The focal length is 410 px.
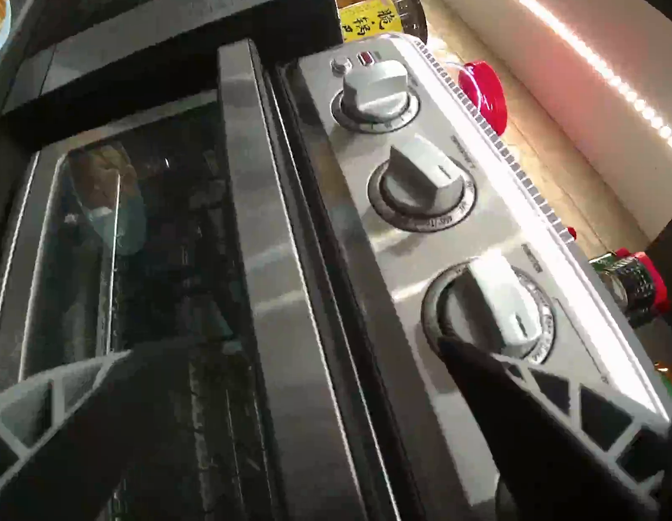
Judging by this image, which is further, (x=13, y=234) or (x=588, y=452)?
(x=13, y=234)

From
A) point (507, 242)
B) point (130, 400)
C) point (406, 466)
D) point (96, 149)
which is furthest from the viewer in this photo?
point (96, 149)

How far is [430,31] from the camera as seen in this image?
2.766ft

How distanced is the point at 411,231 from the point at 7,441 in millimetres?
155

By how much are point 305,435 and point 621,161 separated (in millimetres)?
621

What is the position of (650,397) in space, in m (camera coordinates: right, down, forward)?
(0.113, 0.050, 0.133)

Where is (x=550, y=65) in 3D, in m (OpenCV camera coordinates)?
(0.347, -0.309, 0.608)

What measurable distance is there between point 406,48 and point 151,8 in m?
0.225

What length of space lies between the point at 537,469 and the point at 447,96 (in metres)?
0.202

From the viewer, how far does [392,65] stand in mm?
218

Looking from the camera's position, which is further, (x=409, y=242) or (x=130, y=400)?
(x=409, y=242)

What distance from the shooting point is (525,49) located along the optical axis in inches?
25.83

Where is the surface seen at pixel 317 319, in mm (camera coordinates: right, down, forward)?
(-5, 17, 120)

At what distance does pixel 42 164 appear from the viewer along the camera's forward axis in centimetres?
26.3

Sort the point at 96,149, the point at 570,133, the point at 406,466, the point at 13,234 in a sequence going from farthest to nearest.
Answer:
1. the point at 570,133
2. the point at 96,149
3. the point at 13,234
4. the point at 406,466

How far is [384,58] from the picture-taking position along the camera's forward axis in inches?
10.03

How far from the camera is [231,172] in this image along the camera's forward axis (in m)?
0.151

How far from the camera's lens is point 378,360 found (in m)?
0.155

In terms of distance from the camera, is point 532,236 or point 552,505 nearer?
point 552,505

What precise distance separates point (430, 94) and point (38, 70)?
0.330 m

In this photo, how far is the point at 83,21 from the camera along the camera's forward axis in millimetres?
336

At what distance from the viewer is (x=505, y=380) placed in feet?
0.287

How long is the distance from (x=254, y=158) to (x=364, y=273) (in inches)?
2.60
